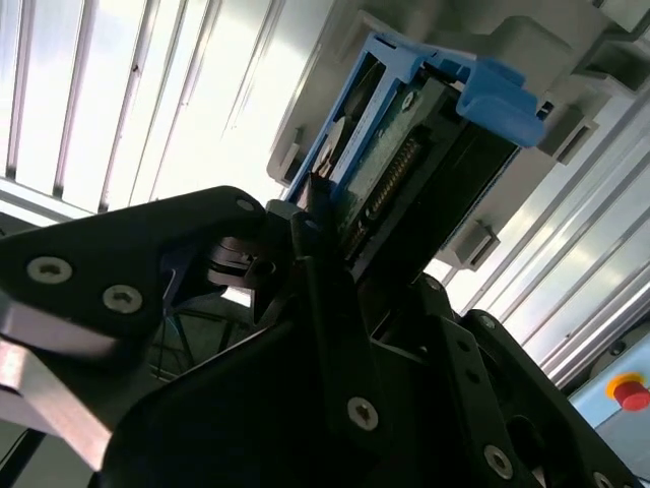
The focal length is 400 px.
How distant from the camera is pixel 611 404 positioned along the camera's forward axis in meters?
0.42

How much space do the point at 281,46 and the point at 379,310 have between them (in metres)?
0.25

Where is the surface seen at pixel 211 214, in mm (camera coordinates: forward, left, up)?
(99, 27, 7)

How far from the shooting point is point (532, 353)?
439 millimetres

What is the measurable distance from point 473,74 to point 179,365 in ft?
5.60

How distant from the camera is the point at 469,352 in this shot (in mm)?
92

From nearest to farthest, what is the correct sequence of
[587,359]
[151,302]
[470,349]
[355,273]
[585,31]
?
[151,302] < [470,349] < [355,273] < [585,31] < [587,359]

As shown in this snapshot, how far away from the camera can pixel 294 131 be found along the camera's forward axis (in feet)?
1.06

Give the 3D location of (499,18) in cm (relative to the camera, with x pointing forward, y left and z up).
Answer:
(28.0, -12.3, 15.7)

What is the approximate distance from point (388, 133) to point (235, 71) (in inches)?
8.87

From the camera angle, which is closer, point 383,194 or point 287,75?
point 383,194

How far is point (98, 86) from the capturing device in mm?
313

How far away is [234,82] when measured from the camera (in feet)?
1.02

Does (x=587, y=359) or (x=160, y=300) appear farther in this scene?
(x=587, y=359)

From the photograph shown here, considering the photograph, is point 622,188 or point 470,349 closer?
point 470,349

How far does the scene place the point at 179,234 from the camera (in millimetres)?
88

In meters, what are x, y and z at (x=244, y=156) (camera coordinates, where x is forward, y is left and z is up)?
(0.339, 0.066, 0.072)

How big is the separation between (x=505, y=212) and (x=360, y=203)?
0.900ft

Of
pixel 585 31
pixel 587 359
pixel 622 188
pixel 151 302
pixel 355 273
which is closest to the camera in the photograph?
pixel 151 302

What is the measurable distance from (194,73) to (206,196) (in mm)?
245

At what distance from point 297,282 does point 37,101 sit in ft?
1.11

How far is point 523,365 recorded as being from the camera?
0.344 feet

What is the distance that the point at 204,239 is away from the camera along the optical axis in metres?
0.09
